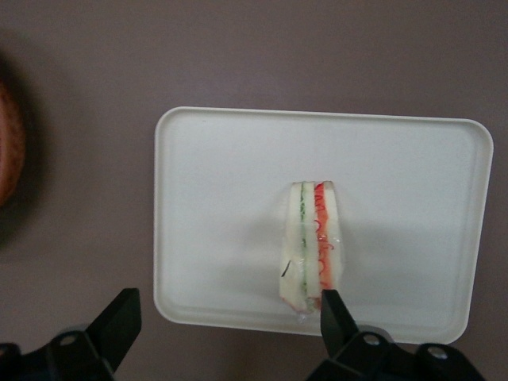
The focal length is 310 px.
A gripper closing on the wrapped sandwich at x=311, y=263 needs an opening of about 2.3 in.
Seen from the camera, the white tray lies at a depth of 13.8 in.
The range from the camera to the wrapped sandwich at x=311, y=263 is 12.2 in.
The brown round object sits 13.2 in from the camera.
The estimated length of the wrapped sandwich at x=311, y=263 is 5.5 in.
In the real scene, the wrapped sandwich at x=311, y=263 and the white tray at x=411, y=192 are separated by 5.8 in, point to point.
